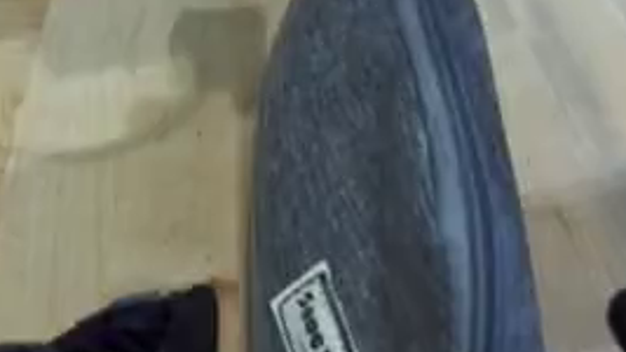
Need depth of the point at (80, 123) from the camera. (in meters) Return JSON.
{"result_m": 0.349}
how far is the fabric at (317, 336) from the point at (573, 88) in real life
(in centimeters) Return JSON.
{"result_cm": 23.1}
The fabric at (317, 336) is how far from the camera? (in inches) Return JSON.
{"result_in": 8.2}
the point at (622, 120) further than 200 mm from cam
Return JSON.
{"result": true}
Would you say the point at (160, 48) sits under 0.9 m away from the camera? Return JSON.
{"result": true}
